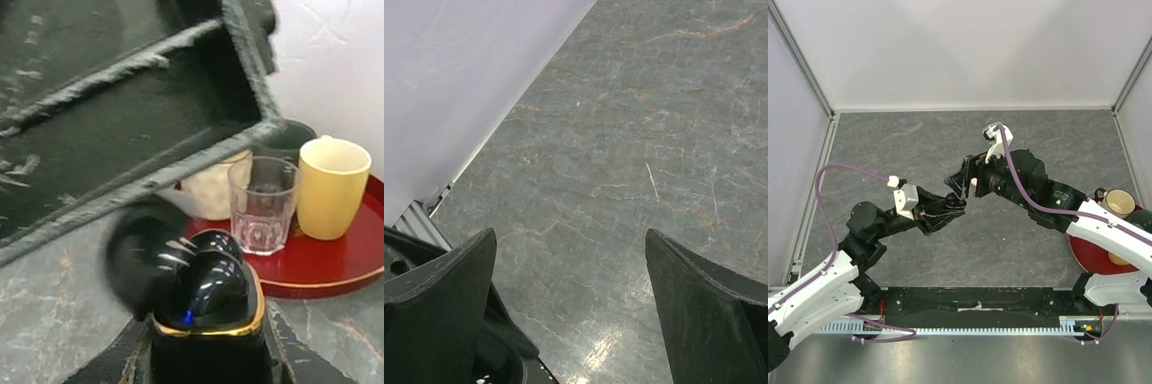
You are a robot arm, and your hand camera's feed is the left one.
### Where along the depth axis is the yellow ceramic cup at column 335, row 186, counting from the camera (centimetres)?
Roughly 59.5 centimetres.

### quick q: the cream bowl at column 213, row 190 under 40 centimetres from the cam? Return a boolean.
False

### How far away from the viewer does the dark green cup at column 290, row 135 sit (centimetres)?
70.4 centimetres from the camera.

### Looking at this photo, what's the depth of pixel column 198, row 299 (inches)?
Close to 4.4 inches.

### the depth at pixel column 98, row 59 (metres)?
0.109 metres, roughly.

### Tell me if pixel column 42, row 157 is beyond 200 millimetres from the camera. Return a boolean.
False

